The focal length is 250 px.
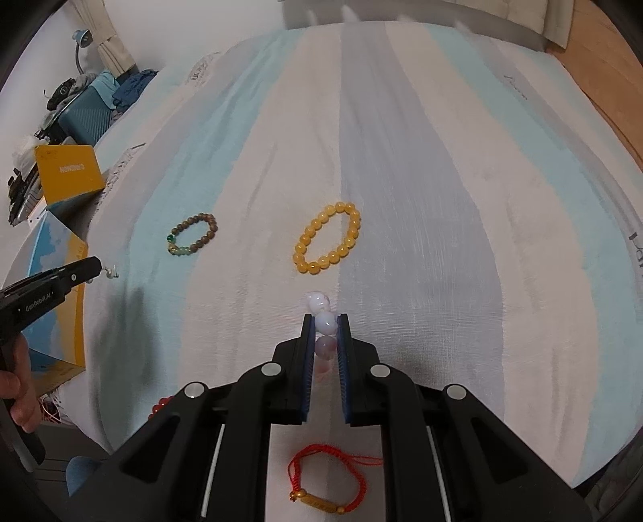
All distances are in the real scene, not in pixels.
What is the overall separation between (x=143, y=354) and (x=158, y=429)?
22.2cm

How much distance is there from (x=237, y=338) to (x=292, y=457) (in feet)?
0.37

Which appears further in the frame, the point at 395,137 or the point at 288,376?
the point at 395,137

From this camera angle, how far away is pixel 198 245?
0.24 metres

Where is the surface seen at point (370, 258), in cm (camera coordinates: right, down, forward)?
(3.7, -0.3, 21.4)

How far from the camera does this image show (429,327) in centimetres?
18.1

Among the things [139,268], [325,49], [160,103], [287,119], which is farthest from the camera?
[160,103]

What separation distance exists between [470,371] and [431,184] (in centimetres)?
19.3

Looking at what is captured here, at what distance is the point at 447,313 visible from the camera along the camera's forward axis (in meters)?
0.18

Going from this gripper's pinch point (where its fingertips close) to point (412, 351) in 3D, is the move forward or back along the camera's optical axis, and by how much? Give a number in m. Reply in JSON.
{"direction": "forward", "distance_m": 0.046}

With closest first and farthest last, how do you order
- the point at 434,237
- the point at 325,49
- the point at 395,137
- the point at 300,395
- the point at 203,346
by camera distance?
the point at 300,395
the point at 203,346
the point at 434,237
the point at 395,137
the point at 325,49

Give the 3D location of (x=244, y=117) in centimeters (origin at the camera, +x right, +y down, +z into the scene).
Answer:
(-15.4, -26.3, 37.8)

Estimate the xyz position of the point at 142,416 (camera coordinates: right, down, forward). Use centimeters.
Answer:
(-19.7, 16.4, 16.6)

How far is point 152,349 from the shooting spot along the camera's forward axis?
19.8 cm

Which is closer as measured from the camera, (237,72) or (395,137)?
(395,137)

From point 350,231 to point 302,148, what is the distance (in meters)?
0.16

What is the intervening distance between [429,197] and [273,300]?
186 mm

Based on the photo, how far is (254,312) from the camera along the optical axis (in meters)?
0.20

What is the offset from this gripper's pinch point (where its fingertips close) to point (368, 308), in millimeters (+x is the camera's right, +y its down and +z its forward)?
(31, 1, 66)

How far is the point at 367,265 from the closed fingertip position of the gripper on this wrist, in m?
0.09

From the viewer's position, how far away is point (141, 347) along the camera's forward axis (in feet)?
0.66

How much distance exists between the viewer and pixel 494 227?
213 millimetres

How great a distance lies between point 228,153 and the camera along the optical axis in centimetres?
32.2

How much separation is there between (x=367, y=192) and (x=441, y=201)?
79mm

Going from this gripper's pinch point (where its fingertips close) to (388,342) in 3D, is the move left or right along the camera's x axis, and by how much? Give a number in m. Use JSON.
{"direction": "right", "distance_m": 0.046}

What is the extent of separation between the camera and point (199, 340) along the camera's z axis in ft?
0.65
